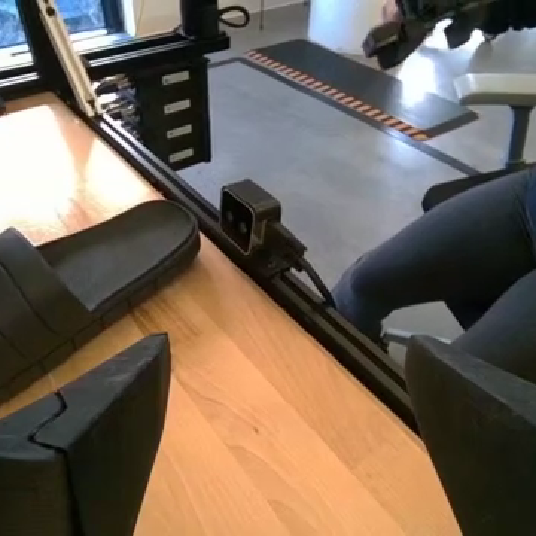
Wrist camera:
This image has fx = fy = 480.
Input: Quick check: fingertips to the black rubber slide sandal located at (x=27, y=298), along the approach axis, how far in inches? Answer in JSON.
Output: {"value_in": 6.7}
Input: can u tell if the black rubber slide sandal located at (x=27, y=298) is left or right of gripper
Answer in JSON.
Output: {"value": "left"}
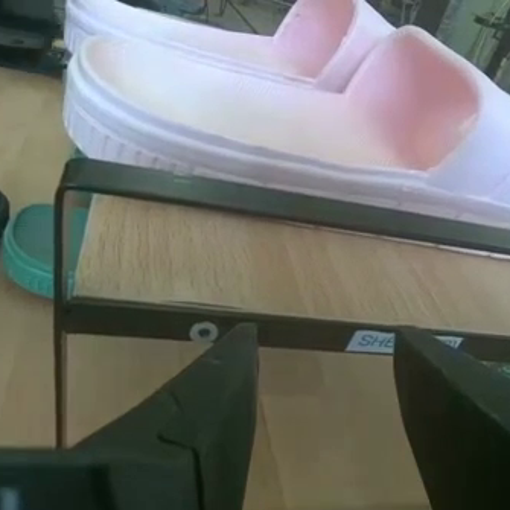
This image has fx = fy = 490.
Input: Quick check: fingertips to the dark green slide located at (x=29, y=235), along the approach axis, how far in inches? Answer in JSON.
Output: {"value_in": 9.0}
Input: can u tell if the dark green slide located at (x=29, y=235) is left or right of gripper
Answer in JSON.
Output: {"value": "left"}
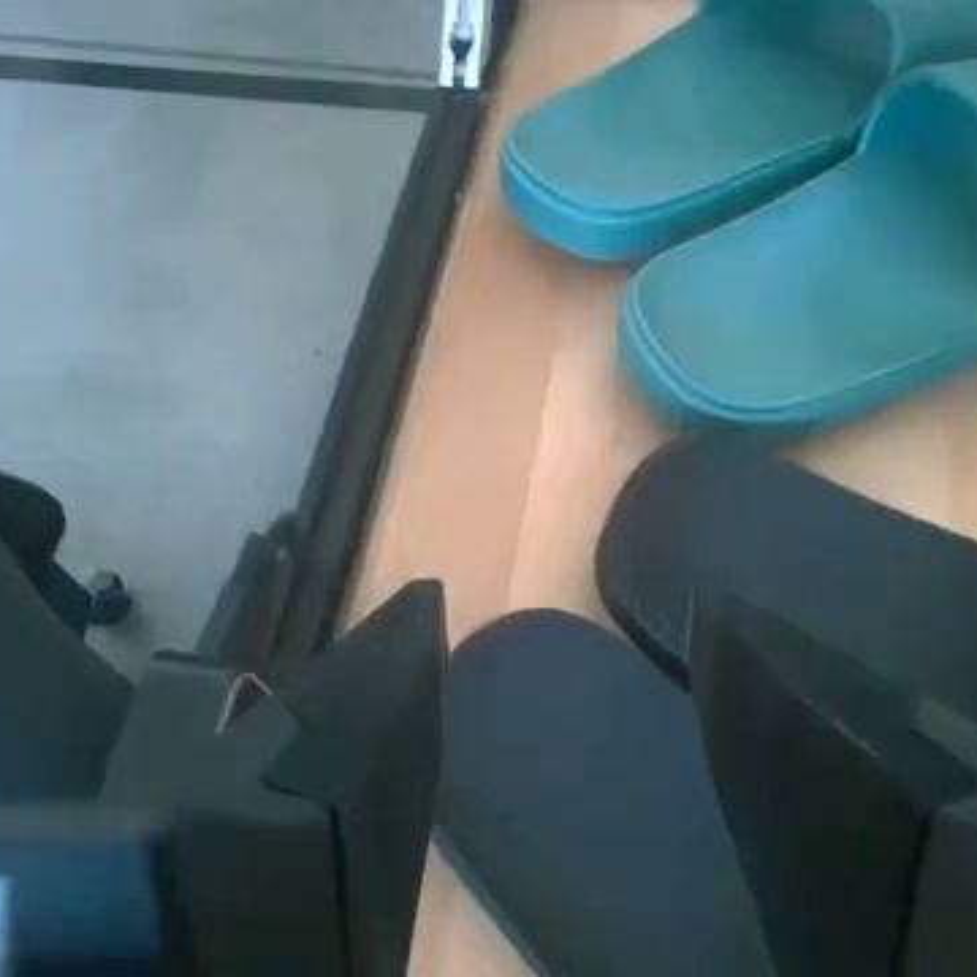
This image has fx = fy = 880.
Input: Quick check: fingertips to the black rubber slide sandal located at (x=584, y=839), along the approach axis, how far in inches? Answer in JSON.
Output: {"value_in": 3.3}
Input: can u tell if the black rubber slide sandal located at (x=584, y=839) is left or right of gripper
Answer in JSON.
Output: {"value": "right"}
